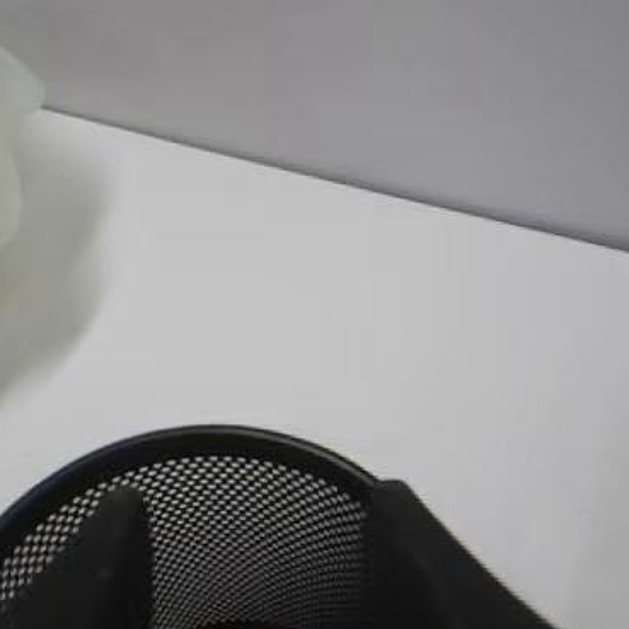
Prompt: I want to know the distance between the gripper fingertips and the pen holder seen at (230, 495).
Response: Approximately 4 centimeters.

